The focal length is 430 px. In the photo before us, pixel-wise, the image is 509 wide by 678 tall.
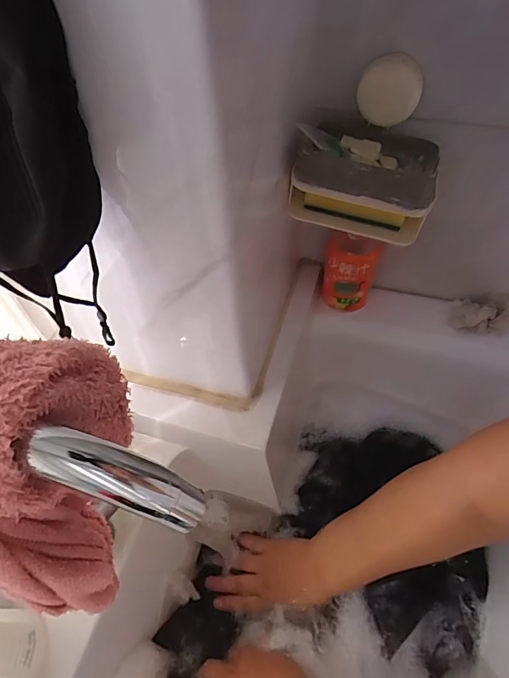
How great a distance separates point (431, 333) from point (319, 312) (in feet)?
0.472

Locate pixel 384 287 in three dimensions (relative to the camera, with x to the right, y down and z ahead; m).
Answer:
(0.175, -0.069, 0.574)

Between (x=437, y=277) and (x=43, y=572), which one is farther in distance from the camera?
(x=437, y=277)

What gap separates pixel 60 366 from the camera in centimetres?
18.3

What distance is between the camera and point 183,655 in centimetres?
45.9

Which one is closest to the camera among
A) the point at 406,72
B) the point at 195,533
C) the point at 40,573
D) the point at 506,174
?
the point at 40,573

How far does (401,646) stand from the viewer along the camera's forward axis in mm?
445

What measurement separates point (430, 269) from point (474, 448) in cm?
26.2

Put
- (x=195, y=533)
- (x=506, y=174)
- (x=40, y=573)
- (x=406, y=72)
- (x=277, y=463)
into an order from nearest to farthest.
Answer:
(x=40, y=573), (x=406, y=72), (x=506, y=174), (x=195, y=533), (x=277, y=463)

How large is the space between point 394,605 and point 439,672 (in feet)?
0.231

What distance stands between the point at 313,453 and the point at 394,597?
18.3 cm

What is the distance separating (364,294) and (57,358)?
0.419 meters

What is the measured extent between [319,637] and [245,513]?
0.505 feet

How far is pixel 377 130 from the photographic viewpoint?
400mm

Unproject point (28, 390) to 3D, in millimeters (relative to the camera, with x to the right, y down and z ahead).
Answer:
(-85, 19, 160)

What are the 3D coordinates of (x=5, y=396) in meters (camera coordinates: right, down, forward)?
(-0.090, 0.021, 0.154)

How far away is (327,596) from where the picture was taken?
0.460 metres

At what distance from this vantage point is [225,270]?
0.315 metres

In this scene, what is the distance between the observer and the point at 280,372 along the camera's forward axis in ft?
1.639

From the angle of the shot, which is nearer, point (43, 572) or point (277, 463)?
point (43, 572)

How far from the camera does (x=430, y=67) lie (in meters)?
0.360

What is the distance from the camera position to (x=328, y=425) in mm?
588

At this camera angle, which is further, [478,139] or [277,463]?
[277,463]
